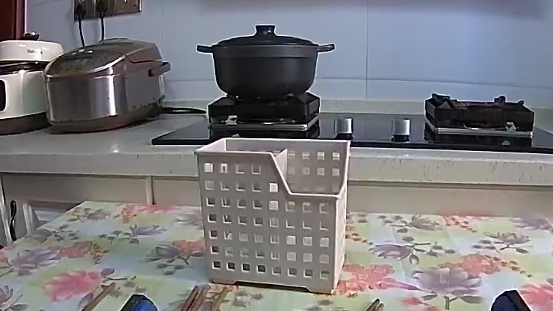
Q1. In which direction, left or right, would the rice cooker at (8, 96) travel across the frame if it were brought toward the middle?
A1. right

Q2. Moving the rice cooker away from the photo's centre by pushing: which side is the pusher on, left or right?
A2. right

